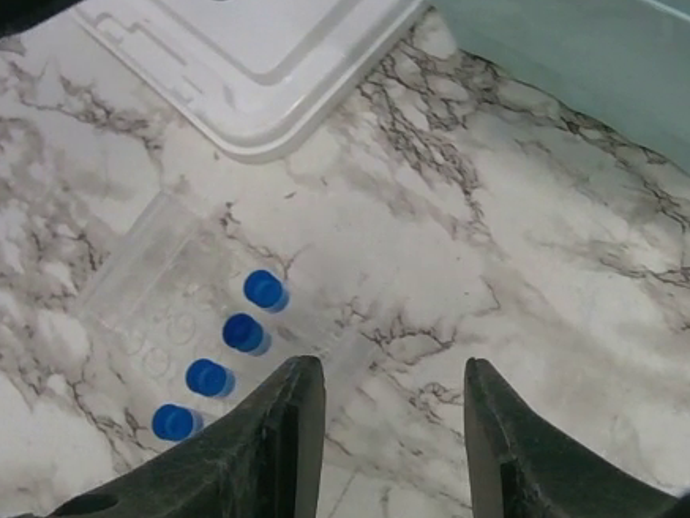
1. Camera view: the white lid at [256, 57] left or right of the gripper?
Left.
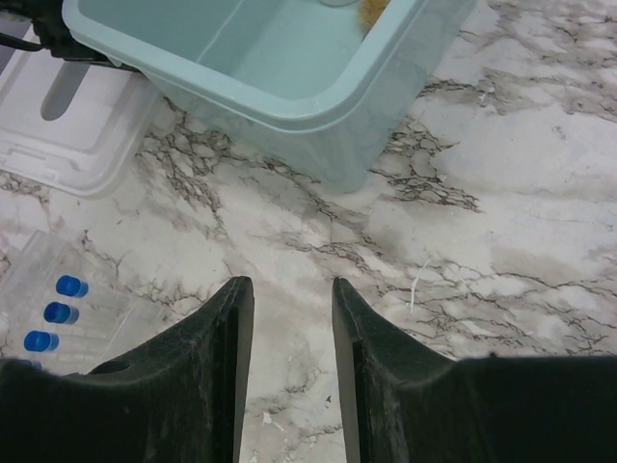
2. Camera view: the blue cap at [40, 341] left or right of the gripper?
Left.
